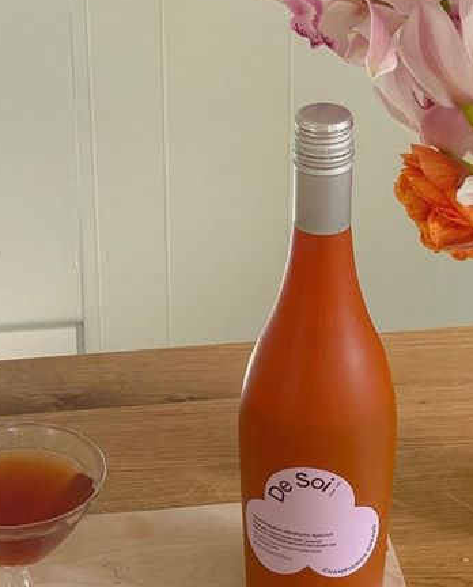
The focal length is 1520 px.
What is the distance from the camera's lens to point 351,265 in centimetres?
97

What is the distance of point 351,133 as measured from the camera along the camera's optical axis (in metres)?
0.90

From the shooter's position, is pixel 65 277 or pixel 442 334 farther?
pixel 65 277

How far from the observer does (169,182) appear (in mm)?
2297

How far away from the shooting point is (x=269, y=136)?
2.27m

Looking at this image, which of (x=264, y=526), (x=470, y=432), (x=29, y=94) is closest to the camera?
(x=264, y=526)

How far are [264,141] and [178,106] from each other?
0.45 ft

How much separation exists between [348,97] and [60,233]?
481mm

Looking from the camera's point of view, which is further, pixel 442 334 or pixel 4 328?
pixel 4 328

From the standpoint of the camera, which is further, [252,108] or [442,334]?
[252,108]

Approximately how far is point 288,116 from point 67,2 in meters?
0.36

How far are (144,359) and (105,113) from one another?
35.0 inches

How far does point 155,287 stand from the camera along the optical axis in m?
2.39

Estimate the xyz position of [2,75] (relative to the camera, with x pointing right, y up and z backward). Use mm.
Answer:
(-332, 310, -2196)

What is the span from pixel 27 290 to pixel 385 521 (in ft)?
4.58

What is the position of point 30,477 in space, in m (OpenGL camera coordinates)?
(-0.14, -0.13, -1.04)

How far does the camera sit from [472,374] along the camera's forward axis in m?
1.37

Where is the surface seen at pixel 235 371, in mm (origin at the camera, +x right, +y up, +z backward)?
(-1, -71, -1385)

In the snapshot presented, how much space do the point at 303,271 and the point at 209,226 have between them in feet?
4.50

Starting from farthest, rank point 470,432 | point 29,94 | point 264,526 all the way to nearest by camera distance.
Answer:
point 29,94
point 470,432
point 264,526

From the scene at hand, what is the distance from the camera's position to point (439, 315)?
2462mm

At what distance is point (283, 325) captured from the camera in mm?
991

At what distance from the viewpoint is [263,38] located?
86.9 inches
